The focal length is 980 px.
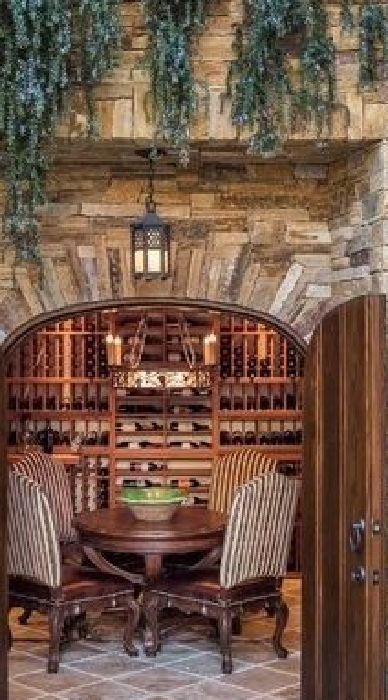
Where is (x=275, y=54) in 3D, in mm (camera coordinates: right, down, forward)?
(303, -1103, 3672)

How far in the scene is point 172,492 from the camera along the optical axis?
613 centimetres

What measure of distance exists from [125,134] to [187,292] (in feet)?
3.23

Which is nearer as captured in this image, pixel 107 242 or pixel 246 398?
pixel 107 242

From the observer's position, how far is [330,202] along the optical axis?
4.50 metres

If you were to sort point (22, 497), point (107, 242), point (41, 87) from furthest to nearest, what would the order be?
point (22, 497)
point (107, 242)
point (41, 87)

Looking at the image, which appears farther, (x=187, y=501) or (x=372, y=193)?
(x=187, y=501)

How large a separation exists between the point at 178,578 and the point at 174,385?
2051mm

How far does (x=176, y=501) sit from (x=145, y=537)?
444 mm

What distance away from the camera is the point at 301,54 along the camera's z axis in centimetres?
370

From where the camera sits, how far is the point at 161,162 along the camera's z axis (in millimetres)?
4459

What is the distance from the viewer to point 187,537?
5742 mm

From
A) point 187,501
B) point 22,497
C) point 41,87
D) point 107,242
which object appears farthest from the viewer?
point 187,501

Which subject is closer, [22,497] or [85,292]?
[85,292]

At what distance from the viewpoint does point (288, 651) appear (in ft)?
19.1

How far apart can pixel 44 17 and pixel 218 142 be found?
2.63ft

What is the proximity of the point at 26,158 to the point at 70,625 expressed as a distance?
3.33 metres

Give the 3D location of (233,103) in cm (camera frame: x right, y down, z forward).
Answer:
(15, -92, 368)

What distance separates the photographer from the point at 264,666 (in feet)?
18.2

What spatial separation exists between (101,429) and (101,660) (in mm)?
2360

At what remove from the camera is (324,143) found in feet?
12.5

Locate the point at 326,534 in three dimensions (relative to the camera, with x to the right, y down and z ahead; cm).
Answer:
(54, 75, 402)

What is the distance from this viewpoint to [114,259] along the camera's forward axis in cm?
449
